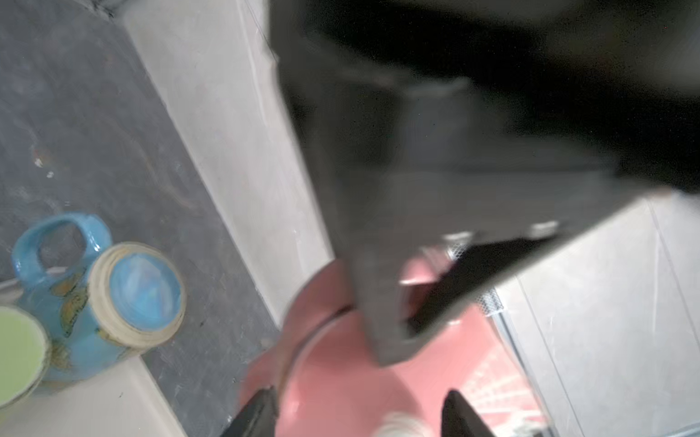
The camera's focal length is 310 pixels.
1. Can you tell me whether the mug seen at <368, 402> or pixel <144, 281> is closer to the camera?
The mug seen at <368, 402>, by the look of it.
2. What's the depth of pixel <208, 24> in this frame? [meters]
The camera is 0.610 meters from pixel <208, 24>.
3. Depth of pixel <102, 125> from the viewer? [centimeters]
Looks like 44.7 centimeters.
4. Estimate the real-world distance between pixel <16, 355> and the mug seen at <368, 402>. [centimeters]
I get 20.7 centimeters.
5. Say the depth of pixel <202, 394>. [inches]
Depth: 15.9 inches.
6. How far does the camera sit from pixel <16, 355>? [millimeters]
That's 179 millimeters.
